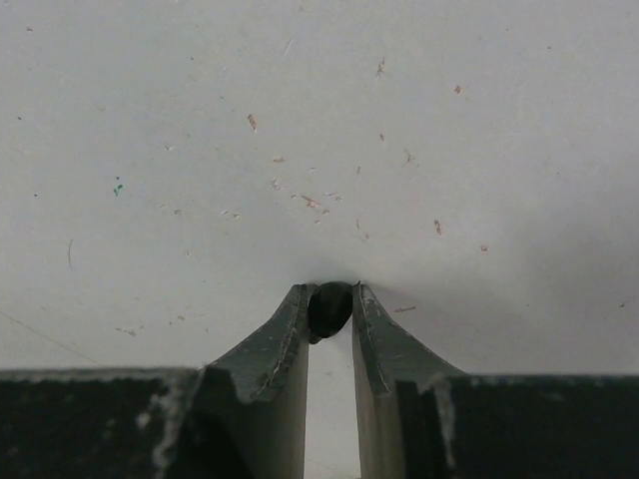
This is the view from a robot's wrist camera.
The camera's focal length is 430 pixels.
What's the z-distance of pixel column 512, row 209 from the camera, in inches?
4.9 in
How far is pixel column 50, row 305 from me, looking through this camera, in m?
0.167 m
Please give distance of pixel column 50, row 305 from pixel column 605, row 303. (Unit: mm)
204 mm
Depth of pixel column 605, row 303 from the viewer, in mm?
144 mm
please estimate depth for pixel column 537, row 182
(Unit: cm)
11.8 cm
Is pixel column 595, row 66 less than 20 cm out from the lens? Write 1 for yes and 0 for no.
1
